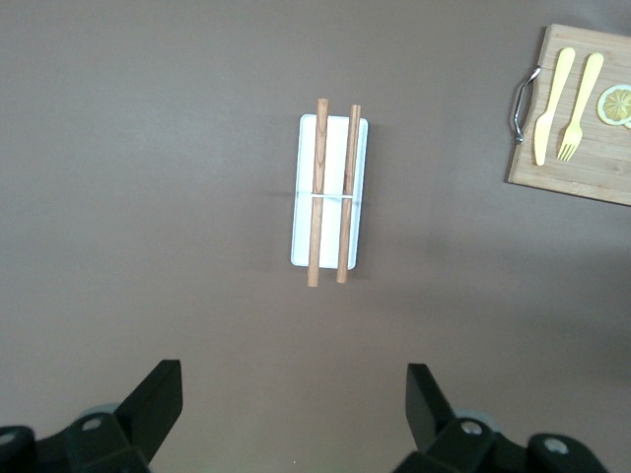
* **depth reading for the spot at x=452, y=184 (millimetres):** 611
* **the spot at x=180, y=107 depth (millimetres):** 601
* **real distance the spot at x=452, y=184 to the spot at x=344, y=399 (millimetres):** 408
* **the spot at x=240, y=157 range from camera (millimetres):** 611
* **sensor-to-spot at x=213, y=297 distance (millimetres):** 644
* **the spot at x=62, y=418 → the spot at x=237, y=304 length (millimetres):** 387
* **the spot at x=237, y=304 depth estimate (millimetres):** 645
